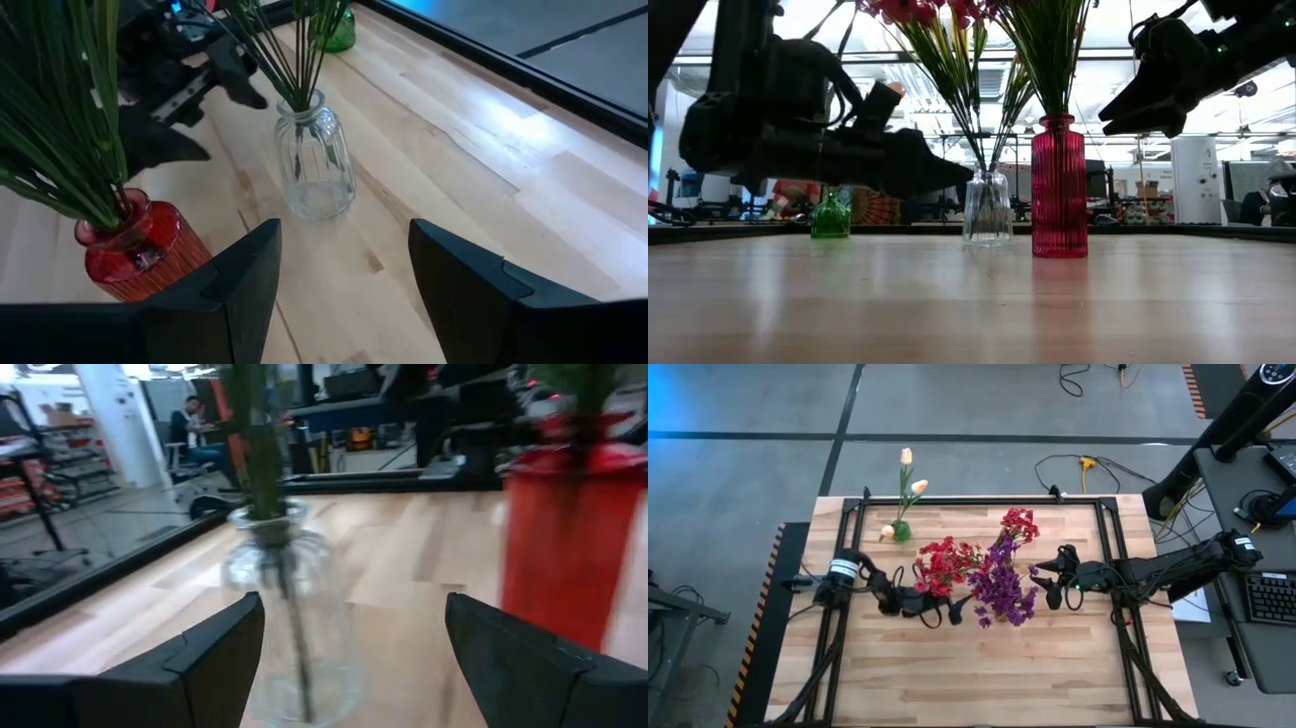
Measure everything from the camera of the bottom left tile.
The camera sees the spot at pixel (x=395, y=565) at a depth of 31.3 cm.
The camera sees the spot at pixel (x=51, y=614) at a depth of 31.3 cm.
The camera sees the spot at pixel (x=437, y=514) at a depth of 42.2 cm.
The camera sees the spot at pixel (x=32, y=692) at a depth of 3.5 cm.
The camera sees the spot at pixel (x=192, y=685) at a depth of 6.1 cm.
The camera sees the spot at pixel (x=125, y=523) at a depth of 379.9 cm.
